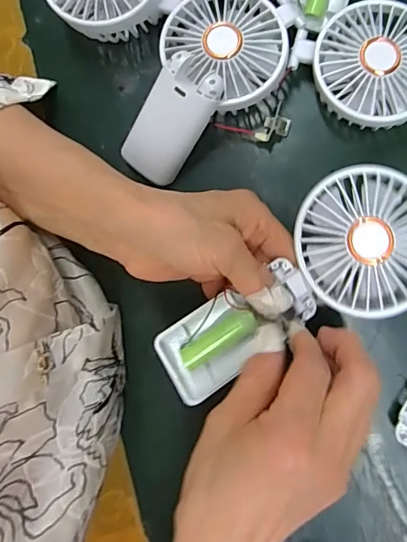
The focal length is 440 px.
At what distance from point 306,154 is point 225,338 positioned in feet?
0.461

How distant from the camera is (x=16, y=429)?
262 millimetres

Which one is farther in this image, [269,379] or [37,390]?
[37,390]

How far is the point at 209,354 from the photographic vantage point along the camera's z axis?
0.287 m

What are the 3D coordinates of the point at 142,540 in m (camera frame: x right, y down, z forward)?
(-0.032, 0.160, 0.344)

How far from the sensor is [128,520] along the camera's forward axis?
34.6 centimetres

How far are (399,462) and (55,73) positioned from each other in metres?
0.370

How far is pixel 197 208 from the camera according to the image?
251 mm

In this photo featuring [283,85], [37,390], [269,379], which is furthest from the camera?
[283,85]

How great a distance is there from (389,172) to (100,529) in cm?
29.3

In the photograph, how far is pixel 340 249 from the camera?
25.3cm

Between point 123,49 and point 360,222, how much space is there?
0.229 m

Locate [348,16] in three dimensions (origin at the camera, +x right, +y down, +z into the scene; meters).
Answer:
(0.098, -0.175, 0.260)

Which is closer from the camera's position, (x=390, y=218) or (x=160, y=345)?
(x=390, y=218)

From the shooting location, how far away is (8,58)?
0.349 meters

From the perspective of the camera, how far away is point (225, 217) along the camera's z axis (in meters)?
0.256

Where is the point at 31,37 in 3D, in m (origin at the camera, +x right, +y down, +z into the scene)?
(-0.136, -0.188, 0.345)

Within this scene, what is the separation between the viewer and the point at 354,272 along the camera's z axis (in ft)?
0.832

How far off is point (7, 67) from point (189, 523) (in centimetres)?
32.8

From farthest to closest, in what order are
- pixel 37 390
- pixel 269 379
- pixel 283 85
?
1. pixel 283 85
2. pixel 37 390
3. pixel 269 379

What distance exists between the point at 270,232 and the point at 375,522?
196mm

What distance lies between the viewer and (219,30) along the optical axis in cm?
27.0

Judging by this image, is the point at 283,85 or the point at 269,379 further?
the point at 283,85
